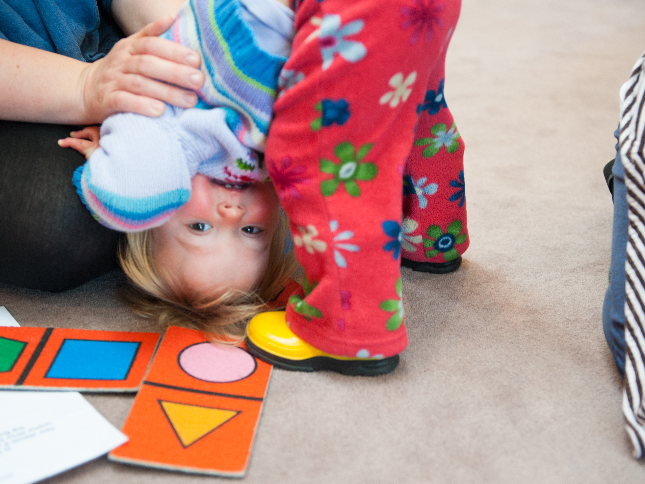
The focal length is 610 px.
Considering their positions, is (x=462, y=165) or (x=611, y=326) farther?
(x=462, y=165)

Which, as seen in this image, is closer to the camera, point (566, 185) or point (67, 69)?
point (67, 69)

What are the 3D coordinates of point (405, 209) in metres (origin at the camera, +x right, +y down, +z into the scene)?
(0.14, -0.05, 1.00)

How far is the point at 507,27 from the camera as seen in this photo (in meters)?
2.43

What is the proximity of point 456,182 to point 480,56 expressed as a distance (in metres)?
1.29

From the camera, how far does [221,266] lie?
837 millimetres

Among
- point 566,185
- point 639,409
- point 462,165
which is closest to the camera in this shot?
point 639,409

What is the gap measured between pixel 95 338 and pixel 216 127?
330 mm

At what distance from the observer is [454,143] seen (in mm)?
945

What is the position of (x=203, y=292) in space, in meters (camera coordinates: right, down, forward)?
(-0.16, 0.07, 0.85)

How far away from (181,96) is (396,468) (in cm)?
51

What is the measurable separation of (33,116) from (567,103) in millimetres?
1435

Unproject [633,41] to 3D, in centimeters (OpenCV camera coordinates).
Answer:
(118, -76, 228)

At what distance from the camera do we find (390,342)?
2.48 ft

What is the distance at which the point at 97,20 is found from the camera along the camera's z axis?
3.32 feet

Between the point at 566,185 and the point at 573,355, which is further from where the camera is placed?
the point at 566,185

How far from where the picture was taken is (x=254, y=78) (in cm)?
73

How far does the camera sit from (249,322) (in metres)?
0.84

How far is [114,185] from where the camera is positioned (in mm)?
742

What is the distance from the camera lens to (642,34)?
2353mm

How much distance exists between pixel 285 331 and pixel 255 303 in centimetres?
11

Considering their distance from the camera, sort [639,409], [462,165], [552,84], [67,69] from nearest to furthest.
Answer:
1. [639,409]
2. [67,69]
3. [462,165]
4. [552,84]

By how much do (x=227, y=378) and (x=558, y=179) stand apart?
0.91 m
